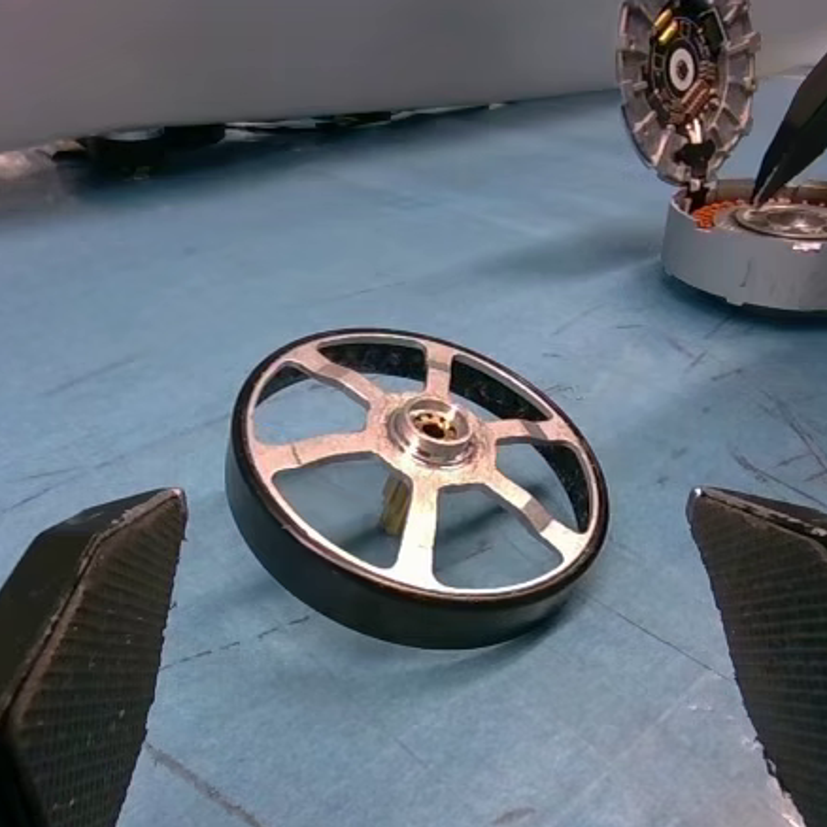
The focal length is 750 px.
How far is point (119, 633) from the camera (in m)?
0.081
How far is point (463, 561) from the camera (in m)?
0.172
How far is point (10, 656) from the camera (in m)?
0.064
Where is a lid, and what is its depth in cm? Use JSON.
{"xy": [684, 57], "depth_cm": 28.5}
